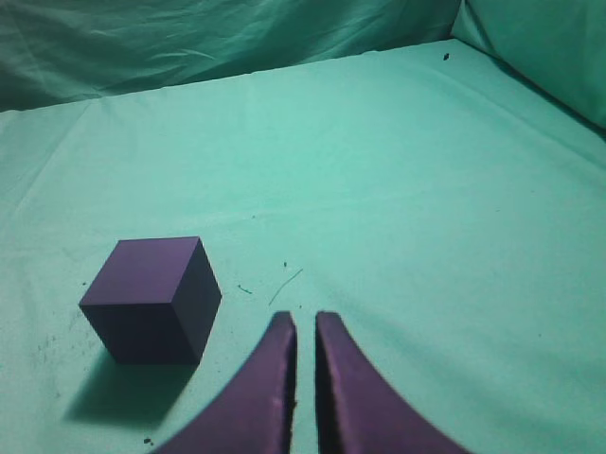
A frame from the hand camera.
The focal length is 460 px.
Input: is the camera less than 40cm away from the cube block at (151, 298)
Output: yep
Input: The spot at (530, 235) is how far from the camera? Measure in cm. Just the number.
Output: 32
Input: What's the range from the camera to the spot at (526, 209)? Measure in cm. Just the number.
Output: 34
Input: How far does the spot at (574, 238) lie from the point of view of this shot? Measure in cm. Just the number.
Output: 31
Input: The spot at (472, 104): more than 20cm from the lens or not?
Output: yep
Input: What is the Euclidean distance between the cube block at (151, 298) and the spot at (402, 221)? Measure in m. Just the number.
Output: 0.19
